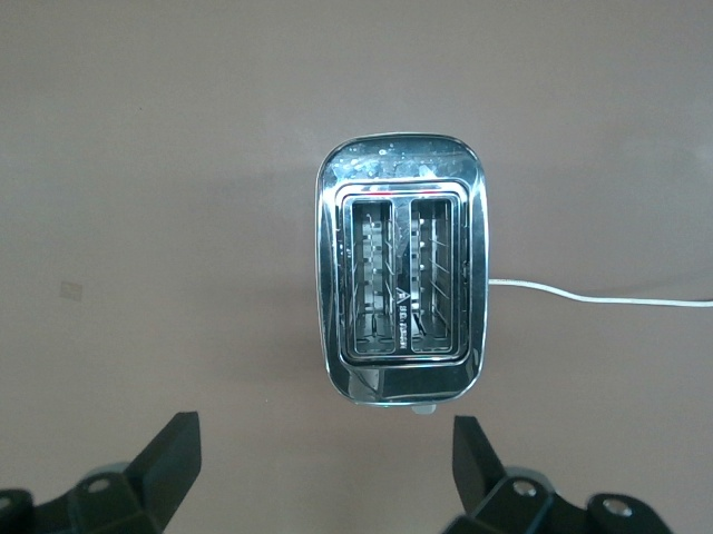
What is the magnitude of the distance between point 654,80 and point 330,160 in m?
0.45

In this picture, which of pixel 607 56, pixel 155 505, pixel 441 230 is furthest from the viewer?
pixel 607 56

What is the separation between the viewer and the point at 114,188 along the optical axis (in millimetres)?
562

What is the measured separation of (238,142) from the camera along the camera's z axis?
55.3 cm

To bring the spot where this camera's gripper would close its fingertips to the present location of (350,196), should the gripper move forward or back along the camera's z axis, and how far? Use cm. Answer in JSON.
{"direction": "forward", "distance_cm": 21.6}

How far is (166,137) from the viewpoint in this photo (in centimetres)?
55.3

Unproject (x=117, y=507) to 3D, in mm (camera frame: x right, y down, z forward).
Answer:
(-56, 56, 99)

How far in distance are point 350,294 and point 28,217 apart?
0.47m

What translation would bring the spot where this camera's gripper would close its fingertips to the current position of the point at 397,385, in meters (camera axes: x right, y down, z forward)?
(0.046, 0.049, 0.237)

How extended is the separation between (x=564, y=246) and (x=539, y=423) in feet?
0.81

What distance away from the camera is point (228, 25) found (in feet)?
1.76

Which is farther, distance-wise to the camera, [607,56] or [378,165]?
[607,56]

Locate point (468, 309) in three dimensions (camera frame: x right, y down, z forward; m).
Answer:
(0.100, 0.038, 0.395)

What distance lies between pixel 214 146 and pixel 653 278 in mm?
604

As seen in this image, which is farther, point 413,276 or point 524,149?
point 524,149

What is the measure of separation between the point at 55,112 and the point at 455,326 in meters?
0.56

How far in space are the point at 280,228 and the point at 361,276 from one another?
0.19 m

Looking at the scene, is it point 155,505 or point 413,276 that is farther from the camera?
point 413,276

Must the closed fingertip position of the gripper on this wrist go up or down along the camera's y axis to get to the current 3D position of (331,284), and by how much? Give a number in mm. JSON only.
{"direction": "up", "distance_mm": 46}

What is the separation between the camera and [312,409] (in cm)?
59.8

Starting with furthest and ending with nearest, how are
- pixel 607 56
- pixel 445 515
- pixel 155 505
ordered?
pixel 445 515
pixel 607 56
pixel 155 505

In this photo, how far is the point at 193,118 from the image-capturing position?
55.0 cm

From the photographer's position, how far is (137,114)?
21.66 inches

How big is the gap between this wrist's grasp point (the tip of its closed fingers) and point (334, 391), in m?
0.45

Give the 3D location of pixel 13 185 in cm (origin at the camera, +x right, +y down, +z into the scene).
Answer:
(-45.5, -11.0, 56.2)

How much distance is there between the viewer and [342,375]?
15.77 inches

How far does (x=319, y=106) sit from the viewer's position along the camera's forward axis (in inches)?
21.51
